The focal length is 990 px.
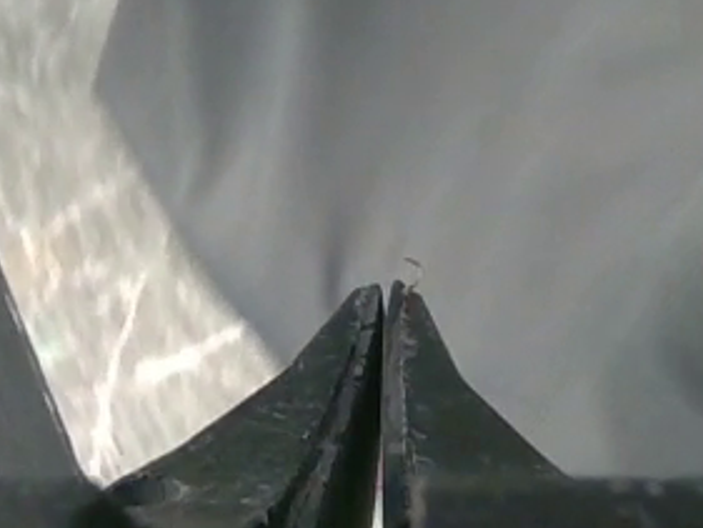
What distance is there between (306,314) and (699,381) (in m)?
0.11

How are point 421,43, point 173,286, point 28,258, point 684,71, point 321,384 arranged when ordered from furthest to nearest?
point 28,258, point 173,286, point 421,43, point 684,71, point 321,384

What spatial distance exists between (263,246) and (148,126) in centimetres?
6.8

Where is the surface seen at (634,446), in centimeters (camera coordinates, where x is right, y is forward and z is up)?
(5.4, 18.8, -3.5)

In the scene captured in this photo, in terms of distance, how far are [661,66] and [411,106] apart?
0.244 ft

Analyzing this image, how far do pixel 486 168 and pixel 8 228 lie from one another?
0.39 metres

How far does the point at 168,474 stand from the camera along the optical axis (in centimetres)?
8.2

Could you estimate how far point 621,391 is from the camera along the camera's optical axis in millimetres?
189

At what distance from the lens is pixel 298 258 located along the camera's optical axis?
26.3cm

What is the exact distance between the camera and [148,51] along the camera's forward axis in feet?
1.01

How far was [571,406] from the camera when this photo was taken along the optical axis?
0.651ft

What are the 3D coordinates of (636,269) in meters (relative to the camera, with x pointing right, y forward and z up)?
(0.054, 0.184, -0.001)

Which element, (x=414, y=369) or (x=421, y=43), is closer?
(x=414, y=369)

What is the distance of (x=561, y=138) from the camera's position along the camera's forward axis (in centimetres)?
20.2

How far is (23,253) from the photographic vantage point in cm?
52.6

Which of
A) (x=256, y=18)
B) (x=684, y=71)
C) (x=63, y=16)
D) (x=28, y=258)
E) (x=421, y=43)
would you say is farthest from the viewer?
(x=28, y=258)

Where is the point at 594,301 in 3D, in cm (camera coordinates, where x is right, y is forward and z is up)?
(4.8, 19.4, -0.7)

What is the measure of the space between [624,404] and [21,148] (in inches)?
15.45

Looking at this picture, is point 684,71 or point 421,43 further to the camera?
point 421,43

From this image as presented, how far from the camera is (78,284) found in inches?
18.64

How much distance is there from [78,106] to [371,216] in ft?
0.77

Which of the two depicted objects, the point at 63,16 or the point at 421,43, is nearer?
the point at 421,43

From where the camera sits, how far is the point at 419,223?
23.6 cm
